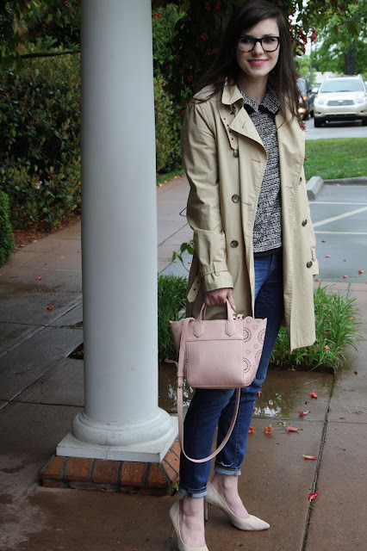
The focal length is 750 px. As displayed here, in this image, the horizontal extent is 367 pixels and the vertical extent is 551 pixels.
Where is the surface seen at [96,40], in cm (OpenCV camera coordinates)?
(-35, -94, 299)

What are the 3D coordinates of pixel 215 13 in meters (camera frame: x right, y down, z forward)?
(0.19, -1.52, 4.34)

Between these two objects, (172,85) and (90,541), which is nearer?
(90,541)

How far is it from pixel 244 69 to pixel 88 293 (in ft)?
3.81

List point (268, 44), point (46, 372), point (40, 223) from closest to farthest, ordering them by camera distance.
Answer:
point (268, 44) < point (46, 372) < point (40, 223)

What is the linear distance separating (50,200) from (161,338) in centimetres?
493

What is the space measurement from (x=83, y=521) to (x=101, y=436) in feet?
1.24

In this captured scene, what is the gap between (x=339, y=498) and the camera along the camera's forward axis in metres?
3.15

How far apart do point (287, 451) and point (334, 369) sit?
119 centimetres

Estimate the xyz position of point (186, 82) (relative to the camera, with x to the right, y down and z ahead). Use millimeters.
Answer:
(19, -1204, 4656)

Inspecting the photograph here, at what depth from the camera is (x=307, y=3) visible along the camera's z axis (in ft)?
17.1

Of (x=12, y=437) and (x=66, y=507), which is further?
(x=12, y=437)

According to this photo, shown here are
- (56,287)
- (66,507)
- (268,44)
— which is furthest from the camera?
(56,287)

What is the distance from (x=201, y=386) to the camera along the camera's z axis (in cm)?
253

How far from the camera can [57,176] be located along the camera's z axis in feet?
30.5

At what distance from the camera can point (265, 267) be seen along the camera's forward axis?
269 centimetres

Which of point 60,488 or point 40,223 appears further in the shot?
point 40,223

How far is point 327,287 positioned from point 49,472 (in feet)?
13.0

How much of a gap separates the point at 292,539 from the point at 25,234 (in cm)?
685

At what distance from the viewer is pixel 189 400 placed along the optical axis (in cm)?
432

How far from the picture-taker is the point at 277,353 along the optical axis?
15.6 feet

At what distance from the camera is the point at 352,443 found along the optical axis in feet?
12.1

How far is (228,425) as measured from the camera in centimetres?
289
